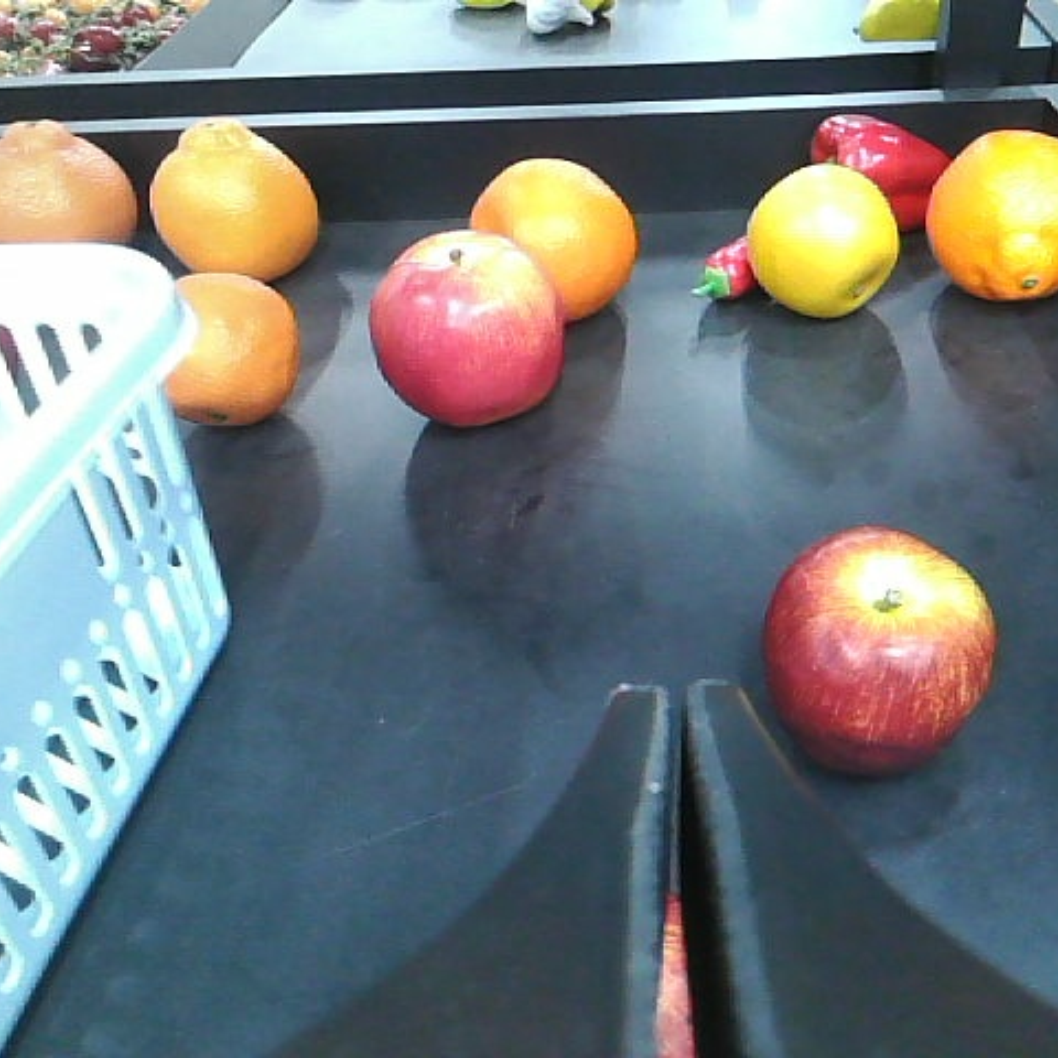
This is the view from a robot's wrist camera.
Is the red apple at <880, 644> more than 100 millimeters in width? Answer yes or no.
no
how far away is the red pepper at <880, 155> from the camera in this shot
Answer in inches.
about 27 inches
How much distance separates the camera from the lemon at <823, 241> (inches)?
about 23 inches
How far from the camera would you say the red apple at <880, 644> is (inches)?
about 13 inches
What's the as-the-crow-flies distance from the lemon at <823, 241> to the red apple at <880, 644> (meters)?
about 0.32 meters
